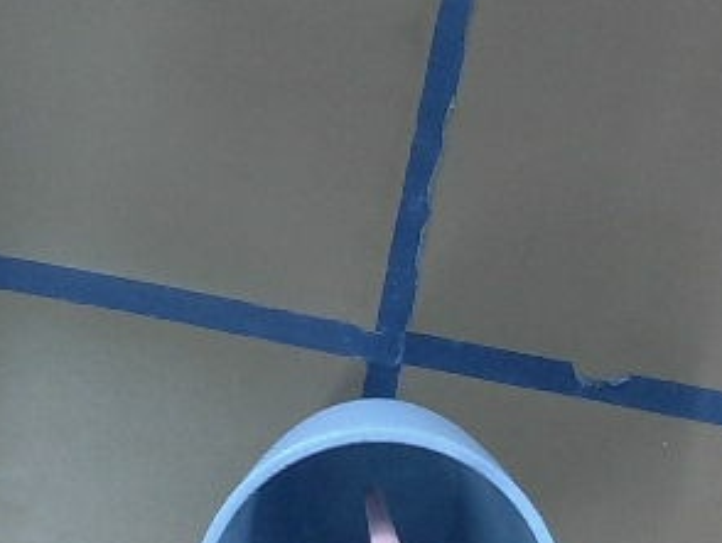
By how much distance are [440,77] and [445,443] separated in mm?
137

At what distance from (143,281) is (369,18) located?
0.336 ft

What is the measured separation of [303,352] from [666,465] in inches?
4.43

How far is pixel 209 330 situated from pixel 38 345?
0.172 ft

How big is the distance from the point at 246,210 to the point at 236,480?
0.267ft

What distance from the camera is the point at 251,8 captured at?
1.096 ft

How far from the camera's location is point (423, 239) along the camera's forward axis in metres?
0.335

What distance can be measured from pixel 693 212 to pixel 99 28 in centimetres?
18.2

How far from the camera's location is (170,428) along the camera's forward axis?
1.118 ft

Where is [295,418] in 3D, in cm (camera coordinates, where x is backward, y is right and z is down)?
(-34.0, -2.0, 4.4)

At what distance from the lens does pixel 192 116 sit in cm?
33.6

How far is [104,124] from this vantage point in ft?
1.106

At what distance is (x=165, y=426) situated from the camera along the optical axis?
1.118ft

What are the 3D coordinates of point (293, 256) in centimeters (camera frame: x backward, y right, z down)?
(-33.7, -2.0, -0.4)

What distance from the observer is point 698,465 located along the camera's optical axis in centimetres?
33.6

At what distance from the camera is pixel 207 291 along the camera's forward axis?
33.8 centimetres

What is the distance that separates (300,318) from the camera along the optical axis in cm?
33.8

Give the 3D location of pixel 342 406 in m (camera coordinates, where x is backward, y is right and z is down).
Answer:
(-0.317, -0.005, 0.038)
